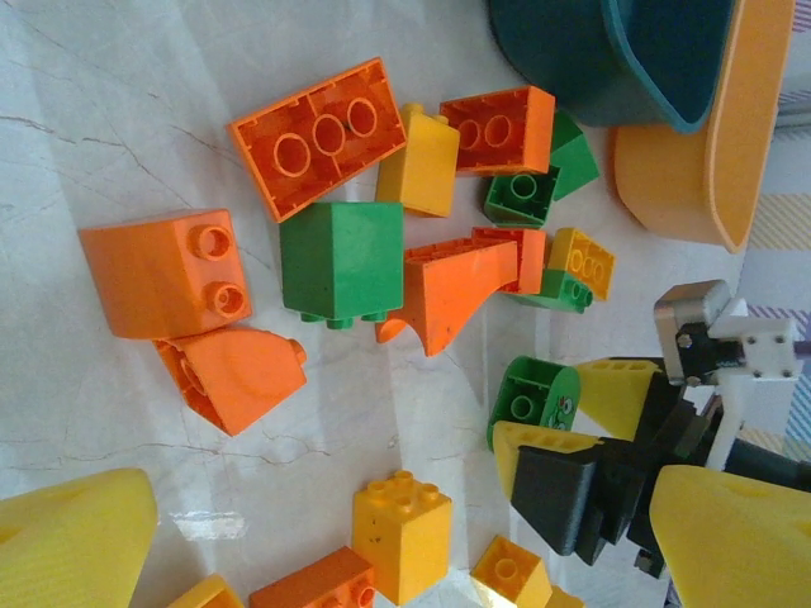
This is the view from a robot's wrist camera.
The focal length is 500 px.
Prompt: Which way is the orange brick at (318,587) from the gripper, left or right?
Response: For the orange brick at (318,587), it's left.

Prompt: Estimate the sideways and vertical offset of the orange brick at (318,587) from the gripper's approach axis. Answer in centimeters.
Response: Move 3.2 cm to the left and 11.6 cm down.

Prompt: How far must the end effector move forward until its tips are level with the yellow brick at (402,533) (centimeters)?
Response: 7.2 cm in the pointing direction.

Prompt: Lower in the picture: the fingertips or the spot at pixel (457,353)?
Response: In the picture, the fingertips appear lower than the spot at pixel (457,353).

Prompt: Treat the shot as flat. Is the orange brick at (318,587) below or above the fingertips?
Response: The orange brick at (318,587) appears below the fingertips in the shot.

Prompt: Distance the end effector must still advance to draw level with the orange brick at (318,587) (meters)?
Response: Looks like 0.060 m.

